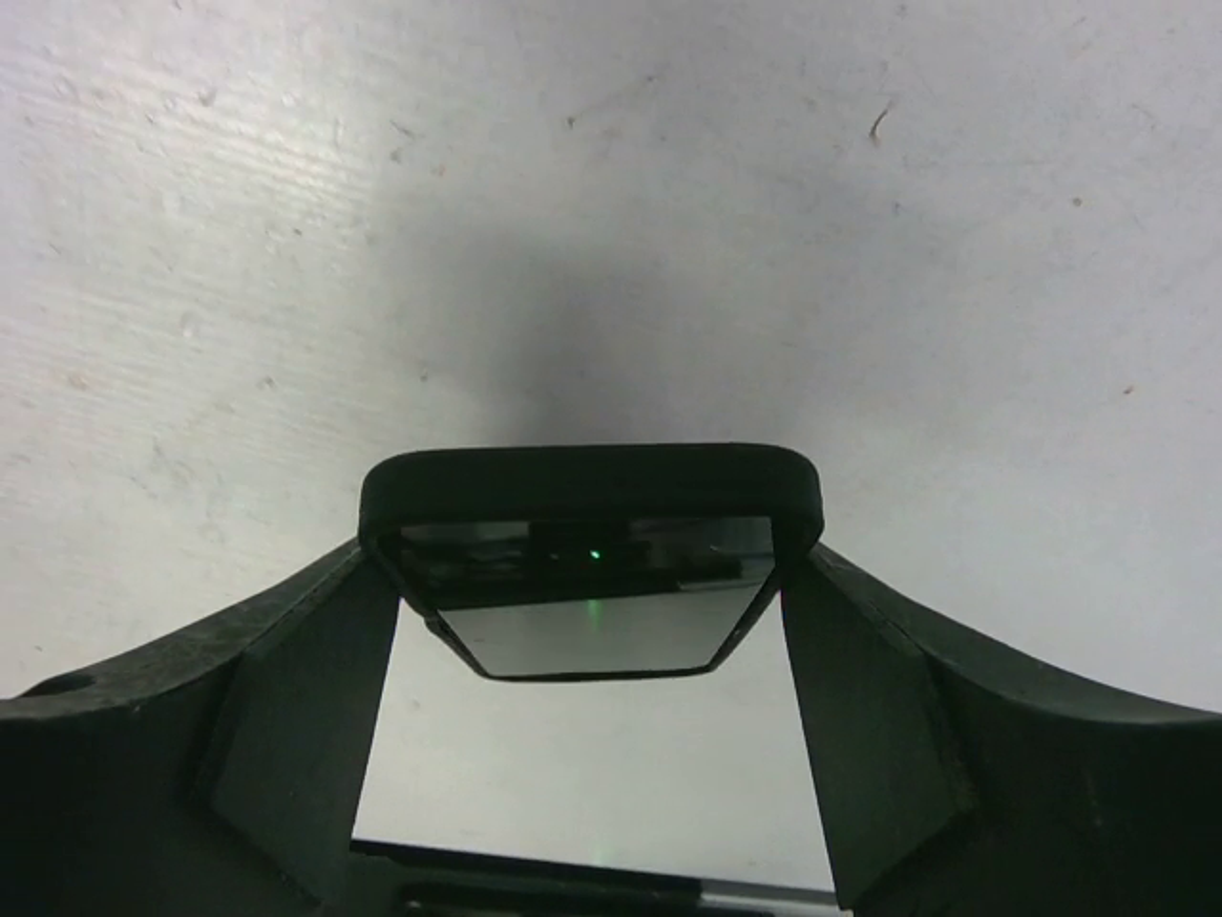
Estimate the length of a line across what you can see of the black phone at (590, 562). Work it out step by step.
Physical size ≈ 7.2 cm
Edge pixels: (385, 566), (799, 559)
Apparent size = √((799 - 385)² + (566 - 559)²) = 414 px
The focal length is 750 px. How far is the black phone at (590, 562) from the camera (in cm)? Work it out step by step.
Depth = focal length · physical size / apparent size = 750 · 7.2 / 414 = 13.0 cm
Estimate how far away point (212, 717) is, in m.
0.075
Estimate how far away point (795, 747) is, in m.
0.296
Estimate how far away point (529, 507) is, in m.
0.114
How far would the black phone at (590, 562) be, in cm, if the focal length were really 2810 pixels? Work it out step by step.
Depth = focal length · physical size / apparent size = 2810 · 7.2 / 414 = 48.9 cm
